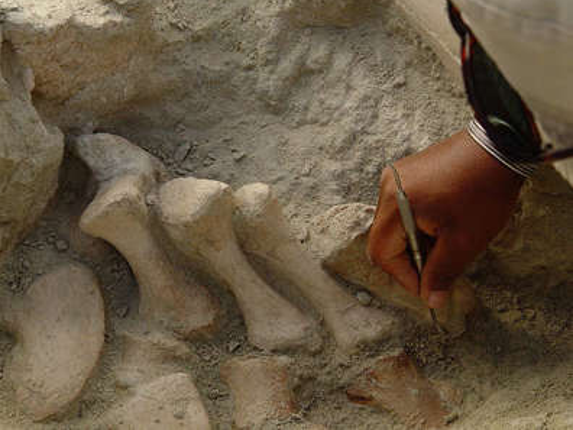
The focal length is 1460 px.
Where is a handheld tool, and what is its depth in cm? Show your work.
Pixel: (411, 235)
Edge pixels: (392, 165), (437, 329)
Apparent span = sqrt((437 - 392)**2 + (329 - 165)**2) = 170 px
Physical span ~ 14.5 cm
Distance = focal length * physical span / apparent span = 1460 * 14.5 / 170 = 124.5 cm
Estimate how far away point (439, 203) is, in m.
1.240
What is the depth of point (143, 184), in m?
1.307
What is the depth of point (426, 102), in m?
1.373
